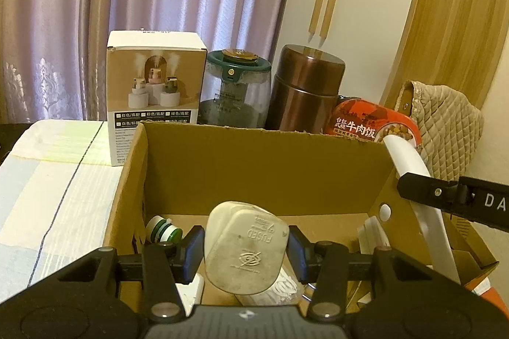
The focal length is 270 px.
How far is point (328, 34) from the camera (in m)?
0.781
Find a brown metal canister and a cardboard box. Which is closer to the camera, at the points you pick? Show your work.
Brown metal canister: pixel (307, 79), depth ≈ 40.0 cm
Cardboard box: pixel (176, 54), depth ≈ 32.0 cm
Compare the depths: 32.0 < 40.0
Closer: cardboard box
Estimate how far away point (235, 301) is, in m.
0.252
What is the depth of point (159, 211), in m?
0.319
